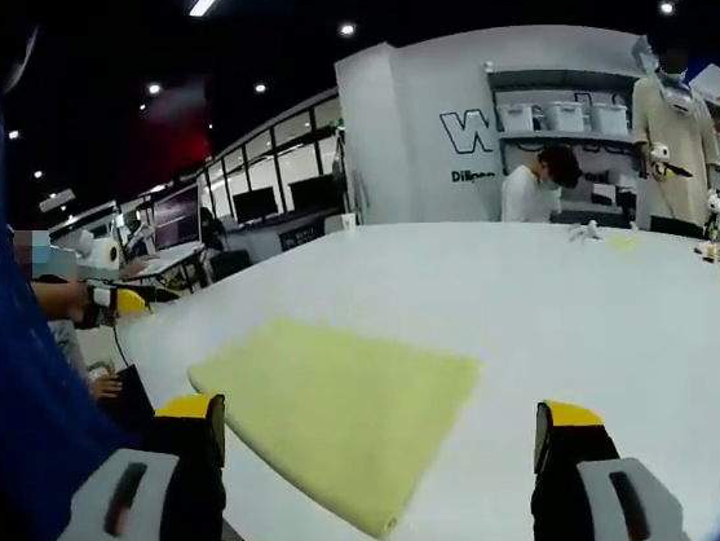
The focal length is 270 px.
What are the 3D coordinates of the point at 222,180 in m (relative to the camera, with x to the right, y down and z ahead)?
(-3.166, -2.075, 5.507)

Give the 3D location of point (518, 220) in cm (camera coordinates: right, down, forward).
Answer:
(82.9, -26.7, 124.6)

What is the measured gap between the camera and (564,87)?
60.32 inches

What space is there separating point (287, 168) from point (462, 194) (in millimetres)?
3085

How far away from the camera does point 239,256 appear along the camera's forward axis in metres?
2.743

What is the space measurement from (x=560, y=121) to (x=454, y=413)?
2211 mm

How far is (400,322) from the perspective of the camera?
41.8 centimetres

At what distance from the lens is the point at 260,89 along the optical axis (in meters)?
2.975

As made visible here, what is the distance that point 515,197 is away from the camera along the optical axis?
4.037 ft

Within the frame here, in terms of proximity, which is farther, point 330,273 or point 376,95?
point 376,95

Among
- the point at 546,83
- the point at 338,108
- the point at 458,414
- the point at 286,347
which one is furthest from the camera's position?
the point at 338,108

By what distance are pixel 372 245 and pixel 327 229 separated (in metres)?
1.977

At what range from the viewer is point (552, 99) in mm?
1700

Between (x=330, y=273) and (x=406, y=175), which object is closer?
(x=330, y=273)

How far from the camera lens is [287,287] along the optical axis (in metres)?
0.667

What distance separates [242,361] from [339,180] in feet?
8.880

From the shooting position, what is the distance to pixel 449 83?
2226 millimetres

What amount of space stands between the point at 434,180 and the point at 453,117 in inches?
28.58

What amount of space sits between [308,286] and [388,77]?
268.5 centimetres

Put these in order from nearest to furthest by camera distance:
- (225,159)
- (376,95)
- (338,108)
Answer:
(376,95) < (338,108) < (225,159)

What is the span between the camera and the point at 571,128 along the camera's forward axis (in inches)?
54.20

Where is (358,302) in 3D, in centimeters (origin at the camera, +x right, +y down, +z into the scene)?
(-0.2, 6.0, 51.8)

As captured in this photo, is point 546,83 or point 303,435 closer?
point 303,435
